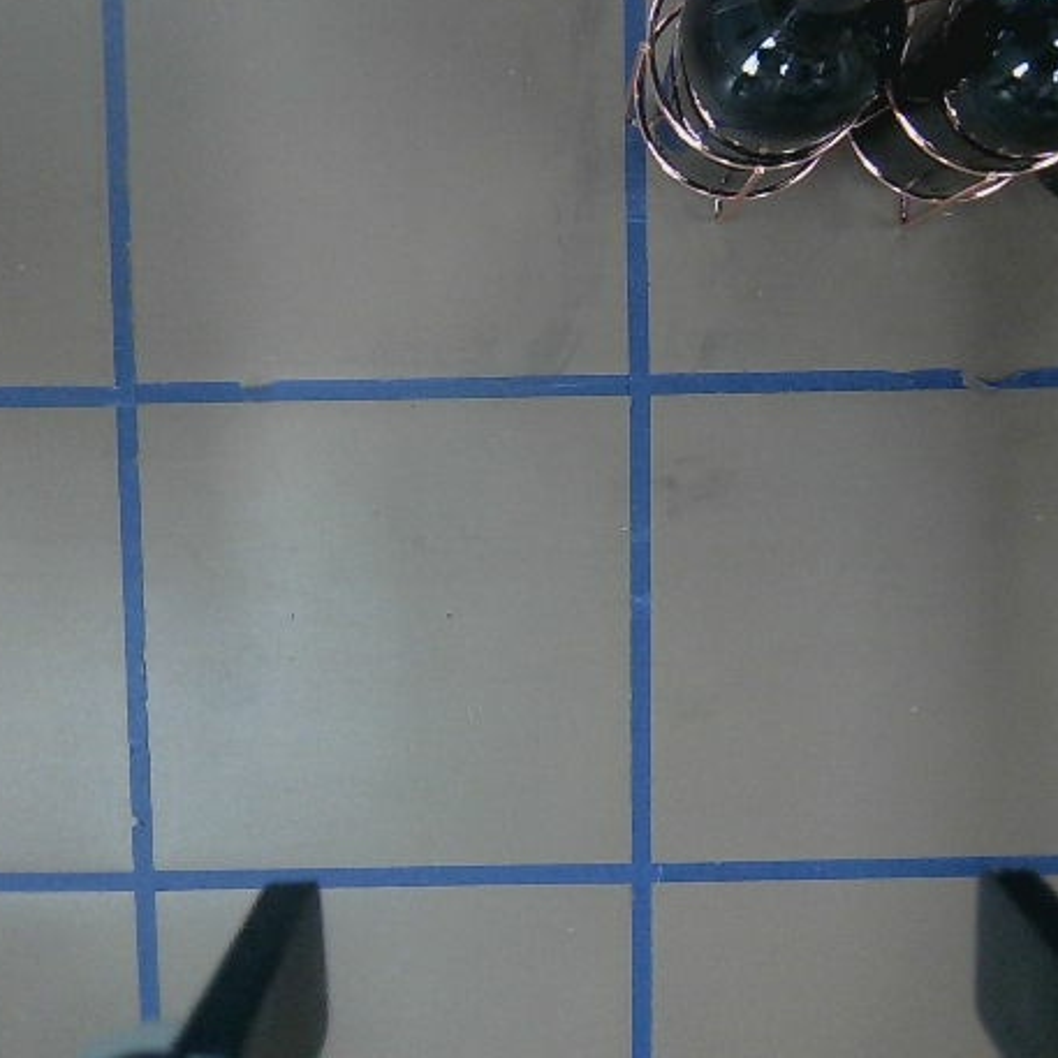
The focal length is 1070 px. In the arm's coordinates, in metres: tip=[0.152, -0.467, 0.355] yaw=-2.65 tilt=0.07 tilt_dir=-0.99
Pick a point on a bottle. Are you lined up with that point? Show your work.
Bottle: at (1029, 68)
Going straight down, the gripper lands at: (596, 607)
Gap right in the picture ≈ 0.135 m
Gap up in the picture ≈ 0.190 m
Picture right, in the arm's axes = (cos(yaw), sin(yaw)) = (cos(-2.65), sin(-2.65)) = (-0.882, -0.472)
Picture up, in the arm's axes = (-sin(yaw), cos(yaw)) = (0.472, -0.882)
Move = gap right * picture right + gap up * picture up = 0.135 * (-0.882, -0.472) + 0.190 * (0.472, -0.882) = (-0.029, -0.231) m
Target = tip + move = (0.152, -0.467) + (-0.029, -0.231) = (0.123, -0.698) m
Distance to move = sqrt((-0.029)^2 + (-0.231)^2) = 0.233 m
Lined up (within 0.02 m)? 0.233 >= 0.02, so no
